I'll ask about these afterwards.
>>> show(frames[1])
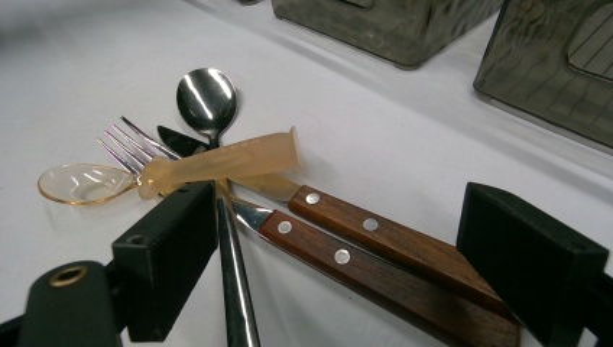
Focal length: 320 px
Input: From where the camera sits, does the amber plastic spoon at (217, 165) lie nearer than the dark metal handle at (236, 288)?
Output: No
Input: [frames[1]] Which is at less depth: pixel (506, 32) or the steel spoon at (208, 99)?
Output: pixel (506, 32)
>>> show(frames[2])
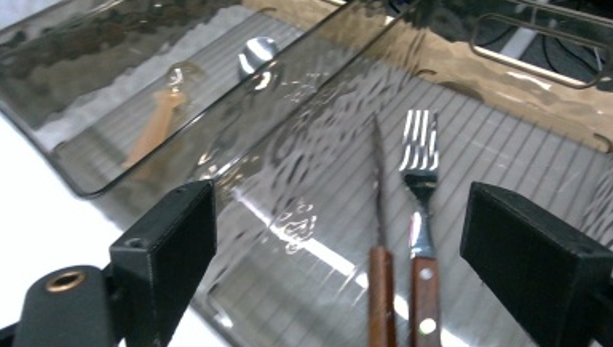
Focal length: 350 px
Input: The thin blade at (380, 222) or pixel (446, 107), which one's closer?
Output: thin blade at (380, 222)
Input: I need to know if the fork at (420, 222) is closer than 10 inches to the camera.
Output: Yes
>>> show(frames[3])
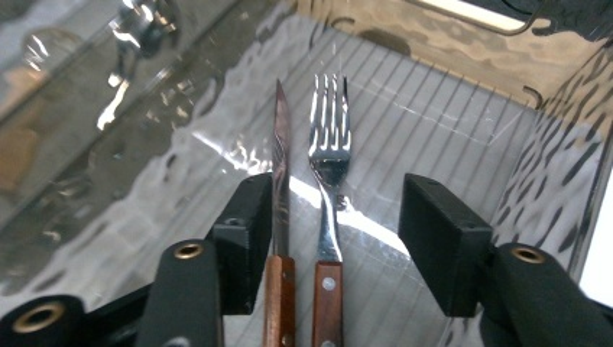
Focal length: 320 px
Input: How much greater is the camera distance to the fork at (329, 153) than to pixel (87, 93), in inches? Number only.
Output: 1.9
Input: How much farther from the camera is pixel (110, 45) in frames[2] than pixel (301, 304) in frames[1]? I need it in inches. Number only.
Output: 7.2
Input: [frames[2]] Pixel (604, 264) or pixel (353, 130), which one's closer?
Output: pixel (604, 264)
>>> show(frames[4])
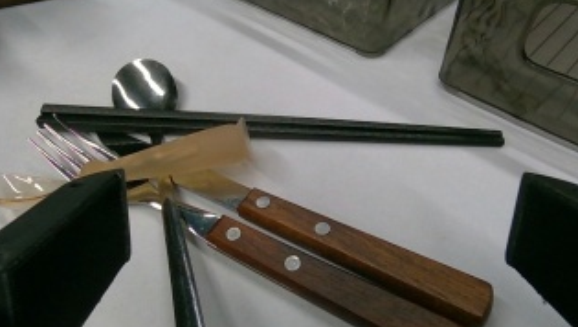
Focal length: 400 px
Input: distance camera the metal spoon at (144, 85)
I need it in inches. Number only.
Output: 8.6
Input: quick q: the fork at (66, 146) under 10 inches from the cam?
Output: Yes
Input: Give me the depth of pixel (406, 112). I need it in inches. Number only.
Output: 8.1
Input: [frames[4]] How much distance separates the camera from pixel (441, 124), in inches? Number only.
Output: 7.8
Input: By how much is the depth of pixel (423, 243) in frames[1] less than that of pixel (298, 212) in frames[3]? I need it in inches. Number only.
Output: 2.2
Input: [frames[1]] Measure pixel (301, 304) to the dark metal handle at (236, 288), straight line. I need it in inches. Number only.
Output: 1.0
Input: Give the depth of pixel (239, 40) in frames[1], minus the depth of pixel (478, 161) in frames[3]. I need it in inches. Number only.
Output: 3.0
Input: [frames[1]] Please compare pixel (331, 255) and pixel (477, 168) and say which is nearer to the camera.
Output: pixel (331, 255)
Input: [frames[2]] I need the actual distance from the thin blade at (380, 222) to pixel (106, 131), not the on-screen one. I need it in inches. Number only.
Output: 9.1
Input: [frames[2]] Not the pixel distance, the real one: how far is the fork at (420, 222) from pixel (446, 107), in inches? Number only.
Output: 4.3
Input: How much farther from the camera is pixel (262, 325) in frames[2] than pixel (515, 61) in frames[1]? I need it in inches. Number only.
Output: 1.2
